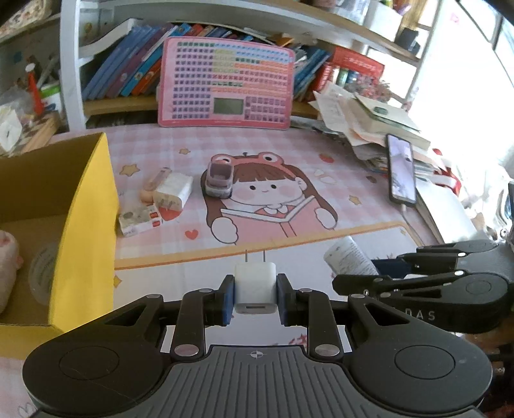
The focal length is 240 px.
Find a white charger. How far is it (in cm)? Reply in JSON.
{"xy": [255, 286], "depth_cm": 13.4}
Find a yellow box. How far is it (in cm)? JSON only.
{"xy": [87, 208], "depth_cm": 16.8}
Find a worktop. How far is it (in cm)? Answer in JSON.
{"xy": [321, 179], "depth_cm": 44.8}
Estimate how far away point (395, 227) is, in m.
0.398
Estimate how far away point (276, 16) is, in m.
0.537
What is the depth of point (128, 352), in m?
0.053
